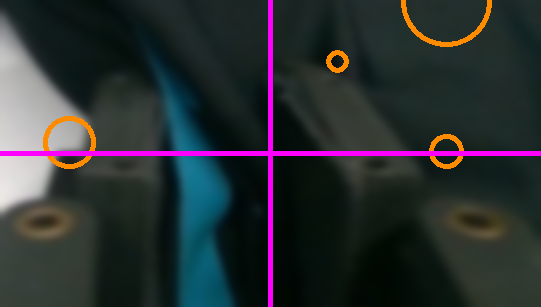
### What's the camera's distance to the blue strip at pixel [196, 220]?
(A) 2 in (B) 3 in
B

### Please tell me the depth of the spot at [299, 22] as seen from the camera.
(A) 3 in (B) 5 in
B

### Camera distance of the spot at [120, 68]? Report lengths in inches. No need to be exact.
4 in

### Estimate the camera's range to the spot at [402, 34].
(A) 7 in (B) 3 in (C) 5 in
C

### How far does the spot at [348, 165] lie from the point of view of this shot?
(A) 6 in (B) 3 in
B

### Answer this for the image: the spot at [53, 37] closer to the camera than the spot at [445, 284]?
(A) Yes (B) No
B

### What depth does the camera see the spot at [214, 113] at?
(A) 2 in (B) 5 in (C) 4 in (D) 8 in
C

